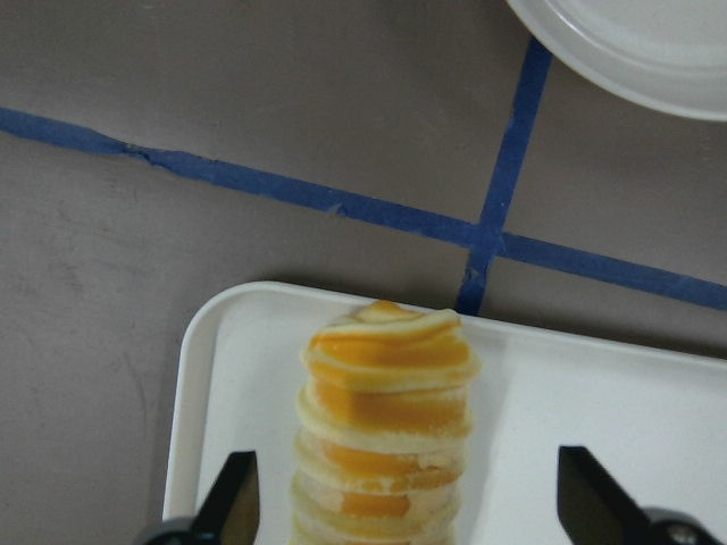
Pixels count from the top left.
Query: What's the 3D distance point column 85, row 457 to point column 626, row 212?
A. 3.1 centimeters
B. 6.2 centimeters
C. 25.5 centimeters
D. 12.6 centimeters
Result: C
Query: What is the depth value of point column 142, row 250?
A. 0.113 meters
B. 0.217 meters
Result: B
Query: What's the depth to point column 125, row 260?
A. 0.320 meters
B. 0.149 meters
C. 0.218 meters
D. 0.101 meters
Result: C
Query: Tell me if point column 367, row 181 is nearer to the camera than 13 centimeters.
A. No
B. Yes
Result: A
